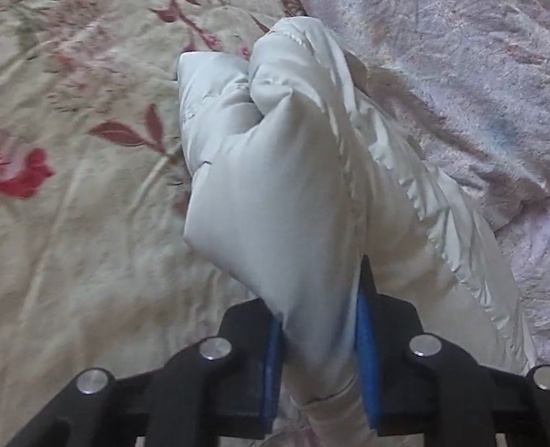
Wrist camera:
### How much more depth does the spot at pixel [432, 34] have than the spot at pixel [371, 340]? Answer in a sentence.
The gap is 33.4 cm.

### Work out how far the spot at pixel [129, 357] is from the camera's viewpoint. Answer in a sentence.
The camera is 16.1 cm from the spot at pixel [129, 357].

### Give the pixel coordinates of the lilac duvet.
[423, 2]

